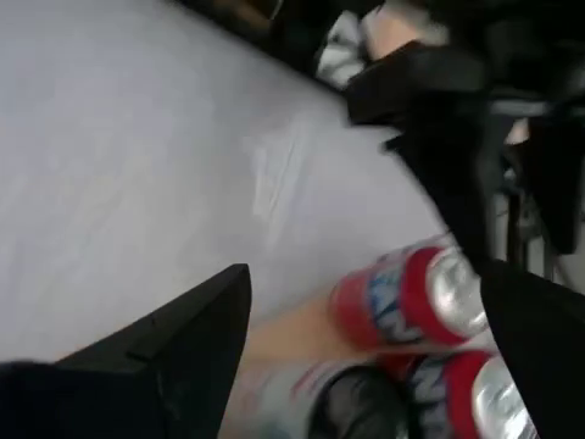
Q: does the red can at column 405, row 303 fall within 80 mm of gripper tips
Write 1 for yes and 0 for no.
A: 0
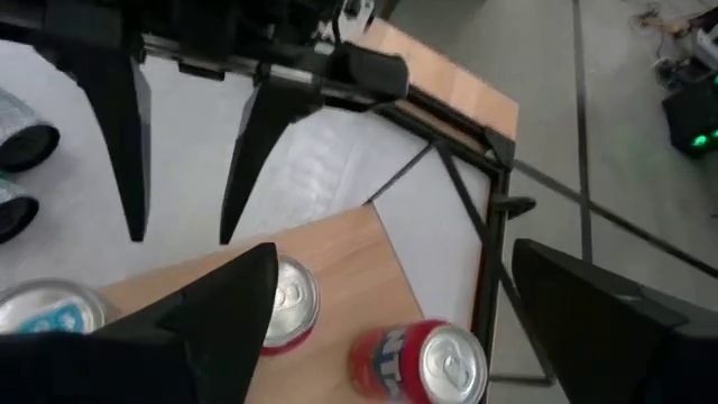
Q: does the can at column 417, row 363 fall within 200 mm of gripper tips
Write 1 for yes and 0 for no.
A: 1
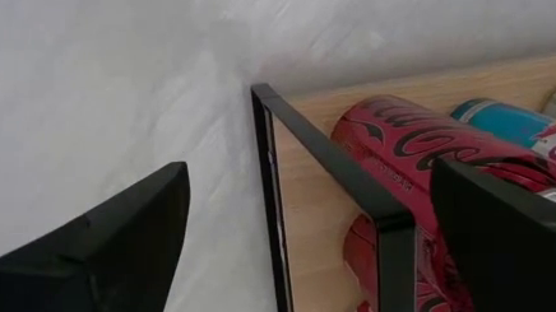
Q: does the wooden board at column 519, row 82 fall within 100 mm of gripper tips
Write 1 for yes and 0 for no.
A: 0
